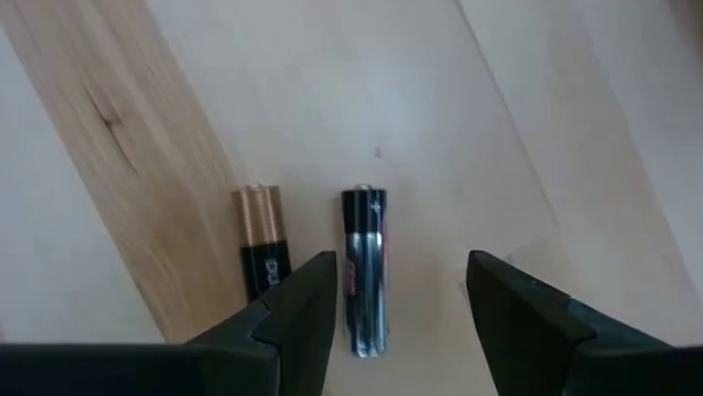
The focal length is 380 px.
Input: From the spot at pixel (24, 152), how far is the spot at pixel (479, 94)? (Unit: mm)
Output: 139 millimetres
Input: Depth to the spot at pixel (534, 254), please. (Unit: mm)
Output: 131 millimetres
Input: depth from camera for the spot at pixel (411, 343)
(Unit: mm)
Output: 123 millimetres
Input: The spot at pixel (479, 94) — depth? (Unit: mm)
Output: 129 millimetres
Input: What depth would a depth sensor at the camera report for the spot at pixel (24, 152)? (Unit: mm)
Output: 108 millimetres
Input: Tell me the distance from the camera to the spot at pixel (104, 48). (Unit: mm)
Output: 112 millimetres
